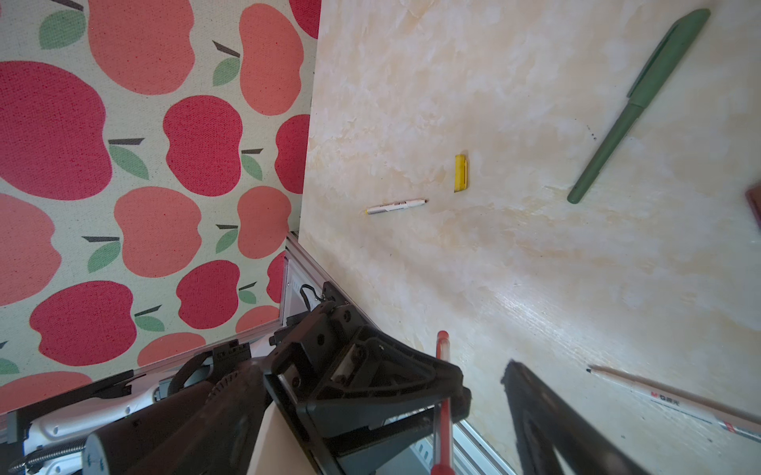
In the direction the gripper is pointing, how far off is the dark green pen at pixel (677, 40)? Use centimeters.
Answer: That'd be 16.2 centimeters.
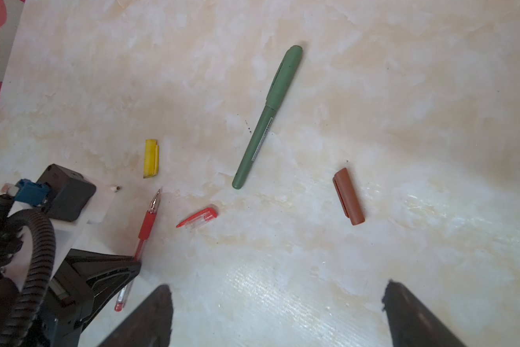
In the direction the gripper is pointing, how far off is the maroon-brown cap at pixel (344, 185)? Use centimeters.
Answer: That'd be 11.9 centimeters.
